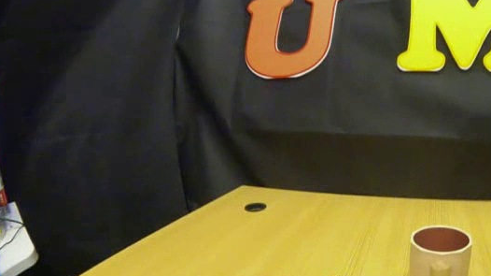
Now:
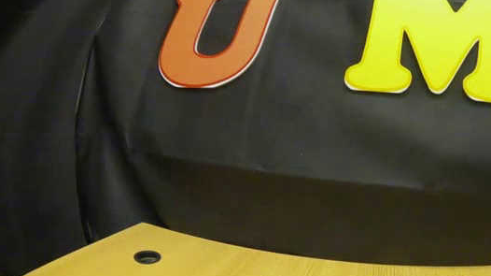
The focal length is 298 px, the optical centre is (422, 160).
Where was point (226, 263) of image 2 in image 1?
[318, 201]
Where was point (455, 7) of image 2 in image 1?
[472, 3]
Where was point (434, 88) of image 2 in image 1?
[462, 65]
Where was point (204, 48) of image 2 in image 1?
[284, 47]
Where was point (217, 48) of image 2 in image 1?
[295, 46]
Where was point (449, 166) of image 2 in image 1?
[478, 121]
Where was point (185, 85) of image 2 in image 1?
[274, 76]
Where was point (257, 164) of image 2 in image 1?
[339, 128]
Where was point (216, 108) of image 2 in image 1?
[302, 91]
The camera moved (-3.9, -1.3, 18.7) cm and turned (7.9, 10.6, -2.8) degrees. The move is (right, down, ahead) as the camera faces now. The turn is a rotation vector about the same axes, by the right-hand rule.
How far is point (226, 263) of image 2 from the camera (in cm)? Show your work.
In image 1: (318, 201)
Lens distortion: too large to triangulate
Depth ≈ 37.0 cm
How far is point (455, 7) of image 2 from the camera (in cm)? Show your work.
In image 1: (472, 3)
Lens distortion: too large to triangulate
Depth ≈ 45.0 cm
